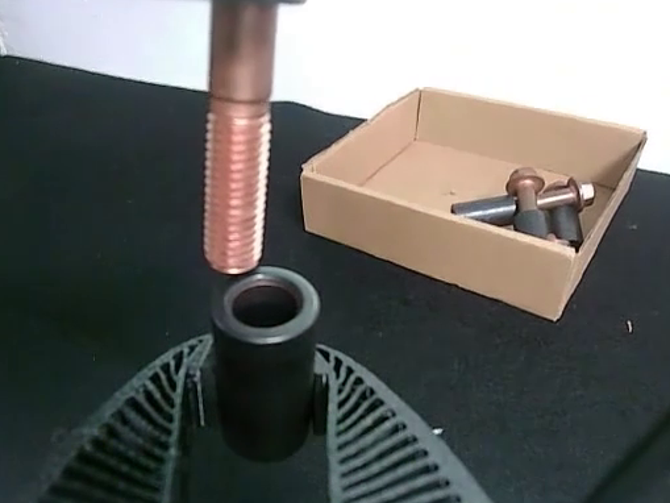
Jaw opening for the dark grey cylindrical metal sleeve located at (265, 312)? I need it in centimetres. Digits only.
1.8

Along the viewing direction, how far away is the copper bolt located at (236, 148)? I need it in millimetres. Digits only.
81

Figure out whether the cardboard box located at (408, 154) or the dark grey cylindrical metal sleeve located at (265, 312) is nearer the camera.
dark grey cylindrical metal sleeve

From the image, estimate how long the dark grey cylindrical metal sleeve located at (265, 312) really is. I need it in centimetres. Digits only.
4.0

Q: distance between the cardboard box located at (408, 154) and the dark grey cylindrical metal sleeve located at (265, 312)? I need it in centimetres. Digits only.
34.4

